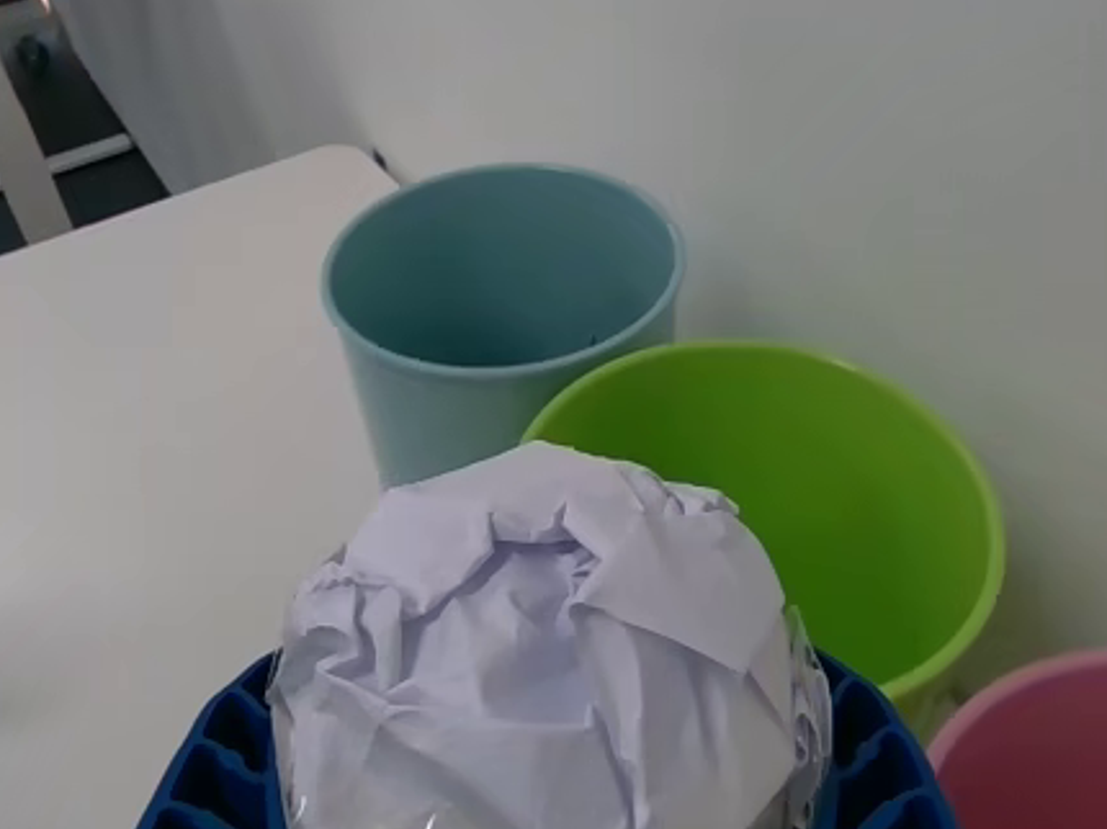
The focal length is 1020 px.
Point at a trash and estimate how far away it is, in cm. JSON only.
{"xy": [547, 735], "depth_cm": 9.1}
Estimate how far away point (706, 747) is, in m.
0.094
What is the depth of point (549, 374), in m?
0.406
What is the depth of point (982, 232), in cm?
40.9
